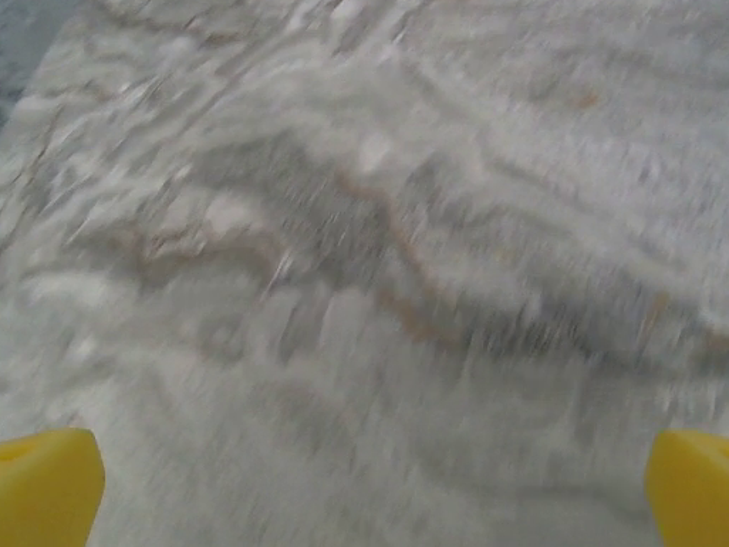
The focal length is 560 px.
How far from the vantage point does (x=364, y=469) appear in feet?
0.466

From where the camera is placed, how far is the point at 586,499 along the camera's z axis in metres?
0.126

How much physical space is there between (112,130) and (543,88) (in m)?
0.167

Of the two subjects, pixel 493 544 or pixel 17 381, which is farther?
pixel 17 381

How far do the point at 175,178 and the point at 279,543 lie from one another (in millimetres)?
129

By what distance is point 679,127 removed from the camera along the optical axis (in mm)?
155

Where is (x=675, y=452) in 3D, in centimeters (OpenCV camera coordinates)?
(4.7, 2.7, 8.5)

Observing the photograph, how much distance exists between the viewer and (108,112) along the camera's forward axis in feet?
0.754

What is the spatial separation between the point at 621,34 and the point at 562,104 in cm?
3.2

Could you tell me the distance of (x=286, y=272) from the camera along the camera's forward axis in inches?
6.79

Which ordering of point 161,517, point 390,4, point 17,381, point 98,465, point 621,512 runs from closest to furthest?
point 98,465, point 621,512, point 161,517, point 17,381, point 390,4

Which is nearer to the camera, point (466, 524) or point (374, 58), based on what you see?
point (466, 524)

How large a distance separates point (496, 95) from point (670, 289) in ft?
0.262

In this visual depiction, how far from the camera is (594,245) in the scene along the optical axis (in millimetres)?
148

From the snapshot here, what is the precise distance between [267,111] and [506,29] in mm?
89

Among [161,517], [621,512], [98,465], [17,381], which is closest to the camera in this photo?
[98,465]

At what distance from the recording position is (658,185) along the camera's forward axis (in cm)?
15.0

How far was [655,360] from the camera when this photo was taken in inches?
5.23

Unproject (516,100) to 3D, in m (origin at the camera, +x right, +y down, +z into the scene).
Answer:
(0.048, -0.055, 0.174)

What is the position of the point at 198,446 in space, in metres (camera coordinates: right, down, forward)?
(-0.046, 0.048, 0.157)

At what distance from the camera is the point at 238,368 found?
164 mm

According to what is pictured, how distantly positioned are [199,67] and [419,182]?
0.377ft
